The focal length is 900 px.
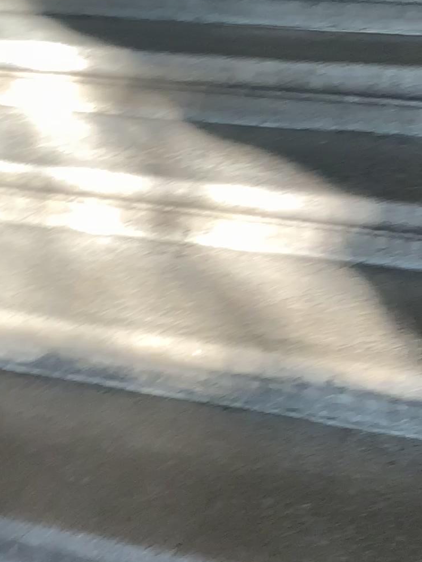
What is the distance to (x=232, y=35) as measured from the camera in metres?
1.91

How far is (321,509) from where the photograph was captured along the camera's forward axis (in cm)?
123

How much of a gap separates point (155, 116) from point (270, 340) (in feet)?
2.28

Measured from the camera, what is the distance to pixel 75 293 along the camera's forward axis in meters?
1.52

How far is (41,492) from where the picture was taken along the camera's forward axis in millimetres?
1277

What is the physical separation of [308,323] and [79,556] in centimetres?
49

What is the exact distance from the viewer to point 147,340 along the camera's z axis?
4.68ft

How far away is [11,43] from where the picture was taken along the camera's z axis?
1999 mm

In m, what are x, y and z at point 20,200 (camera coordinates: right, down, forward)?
(-0.38, -0.16, 1.79)

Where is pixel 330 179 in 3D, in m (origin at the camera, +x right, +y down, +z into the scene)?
(0.21, -0.18, 1.56)

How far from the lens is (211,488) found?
1.28m

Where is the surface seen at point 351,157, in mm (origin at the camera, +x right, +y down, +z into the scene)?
(254, -223, 1634)

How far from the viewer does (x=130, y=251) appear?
64.3 inches

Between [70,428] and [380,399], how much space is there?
480 millimetres

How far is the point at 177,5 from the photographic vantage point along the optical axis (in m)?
2.14
